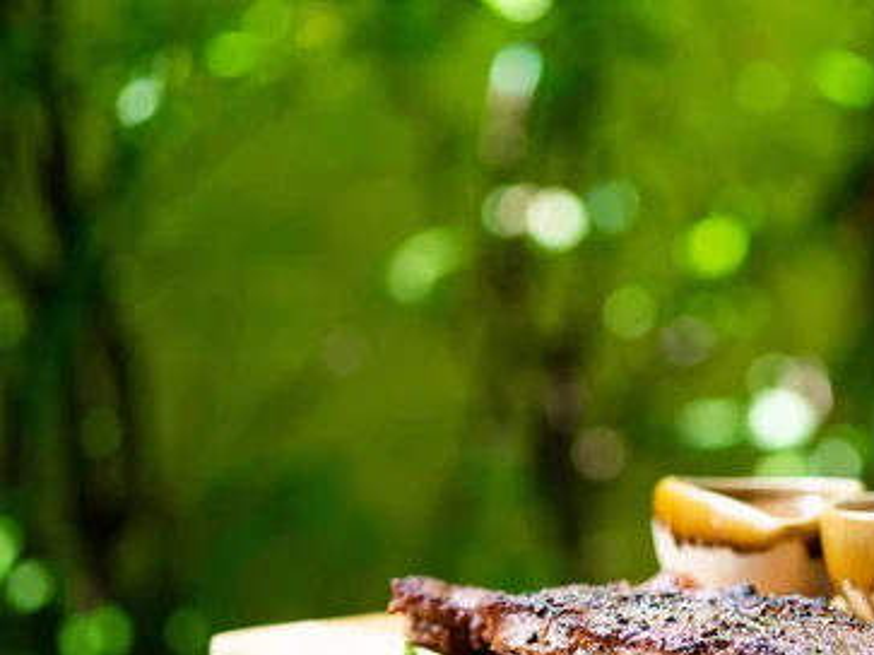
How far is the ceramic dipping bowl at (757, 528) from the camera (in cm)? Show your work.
Endpoints: (654, 485), (859, 493)
Physical span ≈ 6.1 cm
Apparent span = sqrt((859 - 654)^2 + (493 - 485)^2) = 205 px
Focal length ≈ 3980 px
Distance from the camera = focal length * physical span / apparent span = 3980 * 6.1 / 205 = 118.4 cm
